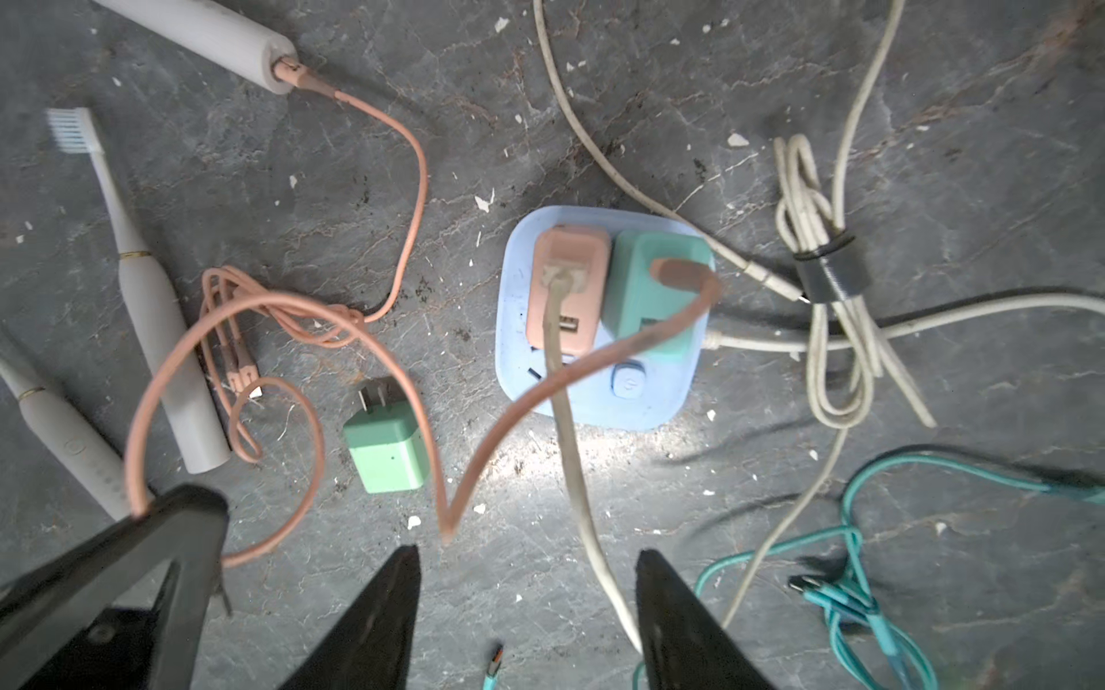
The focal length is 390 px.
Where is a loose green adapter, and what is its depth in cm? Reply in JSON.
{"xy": [387, 453], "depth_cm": 22.5}
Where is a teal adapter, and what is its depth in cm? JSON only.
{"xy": [650, 298], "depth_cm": 13.3}
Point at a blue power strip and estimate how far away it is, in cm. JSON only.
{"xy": [650, 394], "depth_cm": 18.5}
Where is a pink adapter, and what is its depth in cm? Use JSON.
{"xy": [586, 306], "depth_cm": 13.5}
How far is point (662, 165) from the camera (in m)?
0.187
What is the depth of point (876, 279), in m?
0.186
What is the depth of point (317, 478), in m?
0.269
